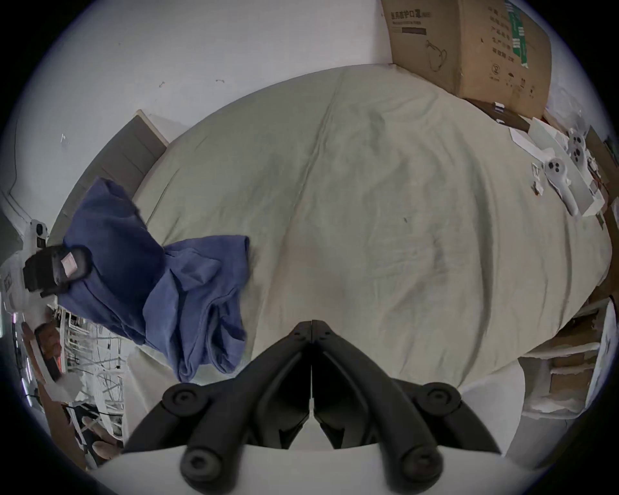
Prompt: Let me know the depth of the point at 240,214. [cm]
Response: 26.0

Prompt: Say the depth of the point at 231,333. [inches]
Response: 6.9

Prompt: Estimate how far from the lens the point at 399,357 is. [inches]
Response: 5.0

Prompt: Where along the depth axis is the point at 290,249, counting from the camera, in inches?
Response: 8.1

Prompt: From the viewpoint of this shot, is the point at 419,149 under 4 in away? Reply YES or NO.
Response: NO

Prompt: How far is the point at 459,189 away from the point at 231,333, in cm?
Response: 32.4

